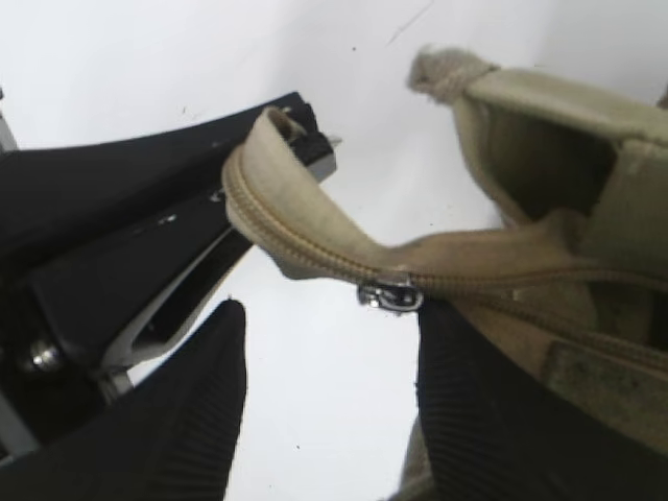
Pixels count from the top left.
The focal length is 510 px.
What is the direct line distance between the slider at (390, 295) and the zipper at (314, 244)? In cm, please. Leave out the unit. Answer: 1.9
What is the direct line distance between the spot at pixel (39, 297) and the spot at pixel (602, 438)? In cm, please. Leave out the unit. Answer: 10.9
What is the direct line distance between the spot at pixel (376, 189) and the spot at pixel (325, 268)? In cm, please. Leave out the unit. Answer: 20.1
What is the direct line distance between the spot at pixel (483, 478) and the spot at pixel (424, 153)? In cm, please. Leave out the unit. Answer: 23.1
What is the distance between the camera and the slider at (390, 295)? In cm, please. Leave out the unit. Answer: 10.6
